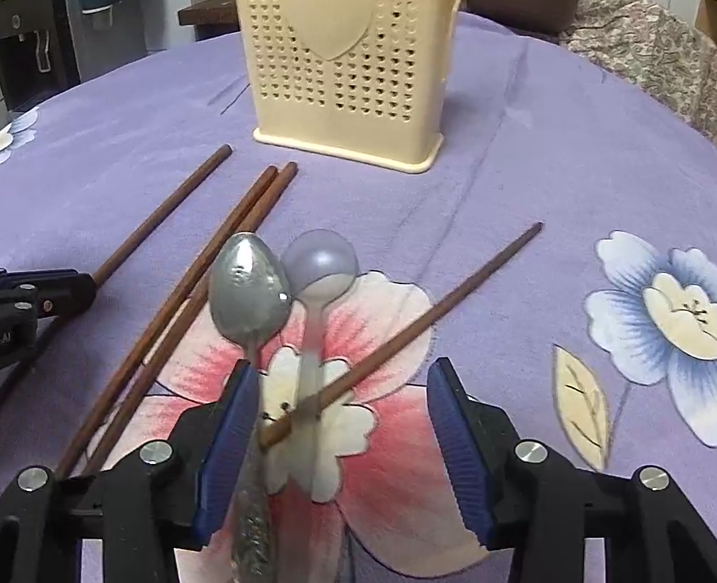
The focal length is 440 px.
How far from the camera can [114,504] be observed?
0.062 m

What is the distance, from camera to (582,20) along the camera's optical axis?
0.653 m

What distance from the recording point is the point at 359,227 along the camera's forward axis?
9.32 inches

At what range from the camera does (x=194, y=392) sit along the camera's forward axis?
0.545 ft

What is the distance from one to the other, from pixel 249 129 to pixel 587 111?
32.0 cm

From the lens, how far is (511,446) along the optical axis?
0.078 m

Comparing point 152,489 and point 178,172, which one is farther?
point 178,172

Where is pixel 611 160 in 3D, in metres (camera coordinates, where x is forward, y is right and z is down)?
(0.300, 0.208, -0.102)

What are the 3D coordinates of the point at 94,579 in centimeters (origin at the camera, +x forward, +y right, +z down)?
(10.9, -9.2, 10.6)

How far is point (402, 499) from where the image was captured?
0.461ft

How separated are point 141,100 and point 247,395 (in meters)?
0.380

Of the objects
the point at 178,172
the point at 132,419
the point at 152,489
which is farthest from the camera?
the point at 178,172

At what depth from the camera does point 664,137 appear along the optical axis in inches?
13.35

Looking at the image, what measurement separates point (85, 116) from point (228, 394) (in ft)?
1.298

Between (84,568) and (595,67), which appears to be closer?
(84,568)

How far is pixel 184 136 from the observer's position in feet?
1.007

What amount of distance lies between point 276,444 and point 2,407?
0.444 feet

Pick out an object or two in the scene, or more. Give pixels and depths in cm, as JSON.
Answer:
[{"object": "lone chopstick", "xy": [434, 312], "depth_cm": 19.6}, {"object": "metal spoon", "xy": [248, 297], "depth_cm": 18.0}]
